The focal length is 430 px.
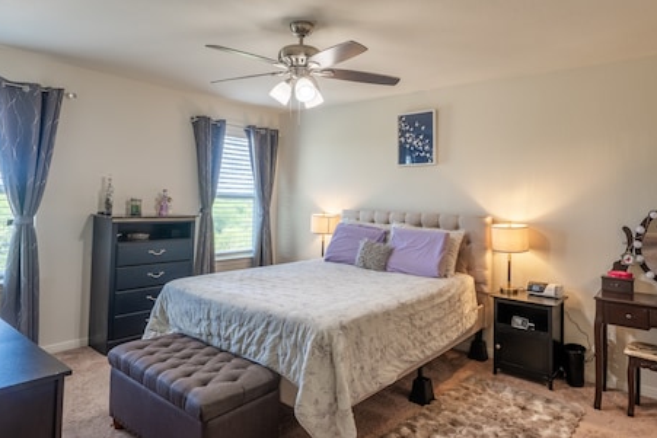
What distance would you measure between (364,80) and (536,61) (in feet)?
5.06

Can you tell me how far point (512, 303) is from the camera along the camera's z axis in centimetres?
345

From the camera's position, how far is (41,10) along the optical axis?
2.67 meters

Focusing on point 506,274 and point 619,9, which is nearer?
point 619,9

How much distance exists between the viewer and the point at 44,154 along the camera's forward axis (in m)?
3.60

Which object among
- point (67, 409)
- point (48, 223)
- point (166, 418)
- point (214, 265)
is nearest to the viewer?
point (166, 418)

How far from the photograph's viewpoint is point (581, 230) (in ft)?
11.5

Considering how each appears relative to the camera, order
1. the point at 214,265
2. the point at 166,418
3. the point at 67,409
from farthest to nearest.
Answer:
1. the point at 214,265
2. the point at 67,409
3. the point at 166,418

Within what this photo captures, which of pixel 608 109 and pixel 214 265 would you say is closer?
pixel 608 109

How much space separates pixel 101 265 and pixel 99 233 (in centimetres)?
29

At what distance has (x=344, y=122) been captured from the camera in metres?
5.08

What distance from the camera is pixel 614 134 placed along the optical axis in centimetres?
332

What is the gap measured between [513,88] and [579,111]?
606 millimetres

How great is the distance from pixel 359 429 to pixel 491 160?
103 inches

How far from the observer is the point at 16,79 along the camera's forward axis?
11.5ft

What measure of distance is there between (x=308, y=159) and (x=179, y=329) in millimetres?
3023

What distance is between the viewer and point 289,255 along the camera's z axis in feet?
18.8

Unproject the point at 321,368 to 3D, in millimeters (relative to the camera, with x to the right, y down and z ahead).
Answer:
(-35, 757, 2230)

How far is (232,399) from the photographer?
2.17 meters

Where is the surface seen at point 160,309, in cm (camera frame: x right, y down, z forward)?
(-120, 64, 314)

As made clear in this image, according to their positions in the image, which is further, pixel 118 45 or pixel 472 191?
pixel 472 191

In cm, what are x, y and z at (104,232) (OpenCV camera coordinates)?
(-201, 11, 389)

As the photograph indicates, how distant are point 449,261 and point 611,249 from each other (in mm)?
1256
